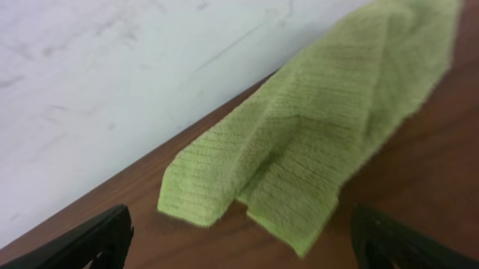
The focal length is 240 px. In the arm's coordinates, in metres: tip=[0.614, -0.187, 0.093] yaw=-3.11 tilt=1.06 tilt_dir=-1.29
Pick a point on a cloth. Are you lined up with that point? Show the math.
Cloth: at (275, 159)
Spot straight below the gripper: (294, 253)
Gap right in the picture ~ 0.000 m
Gap up in the picture ~ 0.059 m
Picture right, in the arm's axes = (cos(yaw), sin(yaw)) = (cos(-3.11), sin(-3.11)) = (-1.000, -0.032)
Picture up, in the arm's axes = (-sin(yaw), cos(yaw)) = (0.032, -1.000)
Move = gap right * picture right + gap up * picture up = 0.000 * (-1.000, -0.032) + 0.059 * (0.032, -1.000) = (0.002, -0.059) m
Goal = tip + move = (0.614, -0.187) + (0.002, -0.059) = (0.616, -0.246) m
Length of the move = sqrt(0.002**2 + (-0.059)**2) = 0.059 m
Lined up (within 0.02 m)? 0.059 >= 0.02, so no
